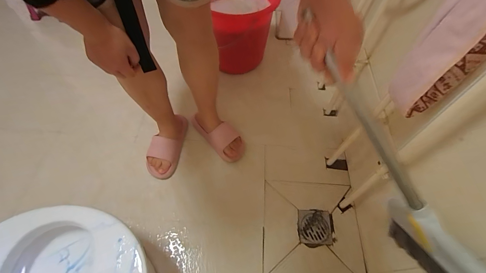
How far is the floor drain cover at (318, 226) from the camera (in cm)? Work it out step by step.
Edges: (315, 209), (315, 247)
Actual span: about 12.2 cm
Span in pixels = 247 - 209 = 38 px
Focal length: about 240 px
Distance from the camera = focal length * actual span / span in pixels = 240 * 12.2 / 38 = 77.1 cm
